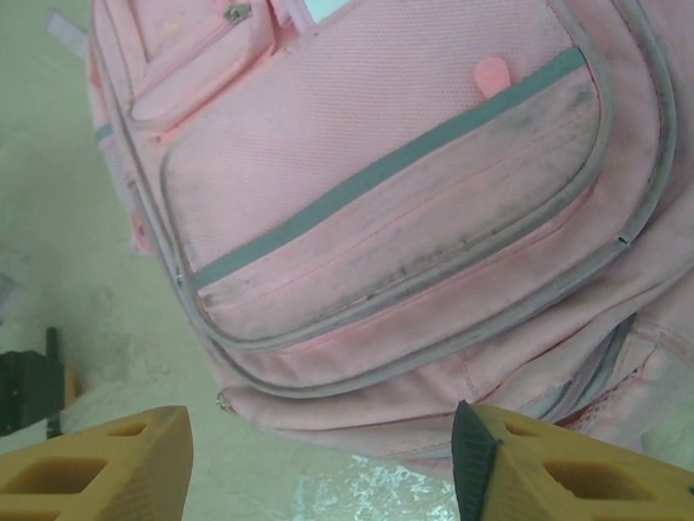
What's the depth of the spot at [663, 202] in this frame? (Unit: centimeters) Measured from the camera, the spot at [663, 202] is 20.5 cm away.
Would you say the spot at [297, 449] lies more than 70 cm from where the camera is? No
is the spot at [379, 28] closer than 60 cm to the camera Yes
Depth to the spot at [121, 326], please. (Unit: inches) The distance between the lens and the spot at [121, 326] is 16.7 in.
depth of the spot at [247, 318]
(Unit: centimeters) Measured from the camera, the spot at [247, 318] is 25.4 cm away.
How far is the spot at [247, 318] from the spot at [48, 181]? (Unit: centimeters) The actual distance between the spot at [247, 318] and the spot at [48, 181] is close to 37.3 cm.
